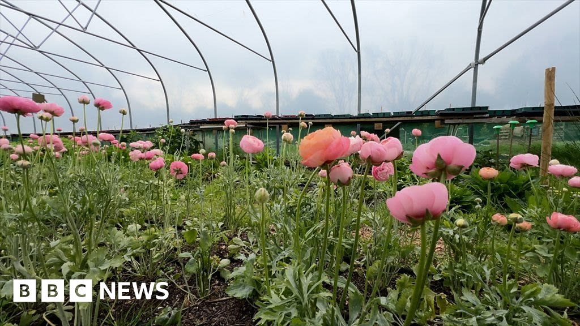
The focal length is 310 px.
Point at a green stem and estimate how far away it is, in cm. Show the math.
Pixel: (356, 234)
Edge pixels: (341, 307), (367, 162)
Size in pixels = √((367 − 341)² + (307 − 162)²) = 147 px
Actual size ≈ 25.1 cm
Depth = focal length × actual size ÷ size in pixels = 310 × 25.1 ÷ 147 = 52.9 cm
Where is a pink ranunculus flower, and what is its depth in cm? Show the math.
Pixel: (442, 157)
Edge pixels: (409, 166), (475, 150)
Size in pixels = √((475 − 409)² + (166 − 150)²) = 68 px
Actual size ≈ 8.7 cm
Depth = focal length × actual size ÷ size in pixels = 310 × 8.7 ÷ 68 = 39.7 cm
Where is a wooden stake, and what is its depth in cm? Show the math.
Pixel: (548, 119)
Edge pixels: (545, 175), (553, 67)
Size in pixels = √((553 − 545)² + (175 − 67)²) = 108 px
Actual size ≈ 66.1 cm
Depth = focal length × actual size ÷ size in pixels = 310 × 66.1 ÷ 108 = 189.7 cm
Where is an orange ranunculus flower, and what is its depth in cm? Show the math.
Pixel: (323, 146)
Edge pixels: (299, 155), (347, 138)
Size in pixels = √((347 − 299)² + (155 − 138)²) = 51 px
Actual size ≈ 7.7 cm
Depth = focal length × actual size ÷ size in pixels = 310 × 7.7 ÷ 51 = 46.8 cm
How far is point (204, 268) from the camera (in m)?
0.890
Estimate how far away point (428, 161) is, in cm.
41.2
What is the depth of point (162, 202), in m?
1.136
